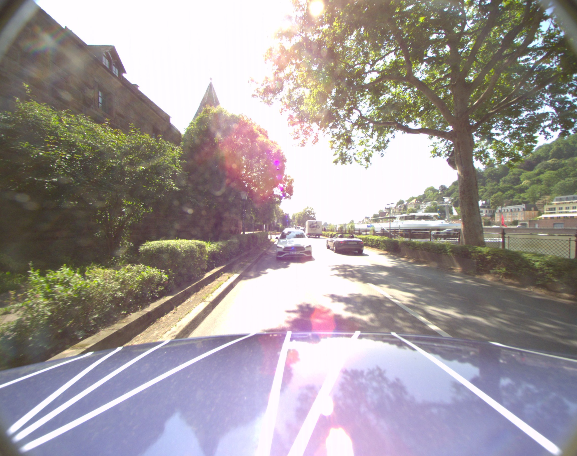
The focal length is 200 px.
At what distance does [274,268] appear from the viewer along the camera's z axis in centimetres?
847

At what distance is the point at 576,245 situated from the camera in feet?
23.8

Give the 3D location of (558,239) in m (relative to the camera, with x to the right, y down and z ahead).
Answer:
(10.27, 0.34, 7.74)

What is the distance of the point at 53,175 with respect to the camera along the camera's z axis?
486 centimetres

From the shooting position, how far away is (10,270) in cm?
485

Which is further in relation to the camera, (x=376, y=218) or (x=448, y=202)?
(x=376, y=218)

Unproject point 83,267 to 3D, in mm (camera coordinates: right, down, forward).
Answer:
(-6928, 1255, 6812)

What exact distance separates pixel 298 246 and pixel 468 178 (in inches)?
314

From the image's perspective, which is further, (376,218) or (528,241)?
(376,218)

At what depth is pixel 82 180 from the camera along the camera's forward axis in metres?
5.86

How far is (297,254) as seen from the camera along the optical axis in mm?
9686

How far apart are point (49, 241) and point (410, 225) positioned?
38334 millimetres

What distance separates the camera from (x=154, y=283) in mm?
3439

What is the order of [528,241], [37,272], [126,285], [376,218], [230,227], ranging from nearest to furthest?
1. [126,285]
2. [37,272]
3. [528,241]
4. [230,227]
5. [376,218]

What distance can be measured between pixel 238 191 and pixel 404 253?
10228 millimetres

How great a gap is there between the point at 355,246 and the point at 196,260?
821 centimetres

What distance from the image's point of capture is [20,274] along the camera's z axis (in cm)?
547

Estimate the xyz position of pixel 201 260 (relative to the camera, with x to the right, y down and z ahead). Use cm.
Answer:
(-225, 77, 517)

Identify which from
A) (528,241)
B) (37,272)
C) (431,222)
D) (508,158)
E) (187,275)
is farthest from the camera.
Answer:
(431,222)

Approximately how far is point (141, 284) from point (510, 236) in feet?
46.2

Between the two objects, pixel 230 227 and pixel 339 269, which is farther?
pixel 230 227

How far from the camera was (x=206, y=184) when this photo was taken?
12474mm

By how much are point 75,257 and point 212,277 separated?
262 inches
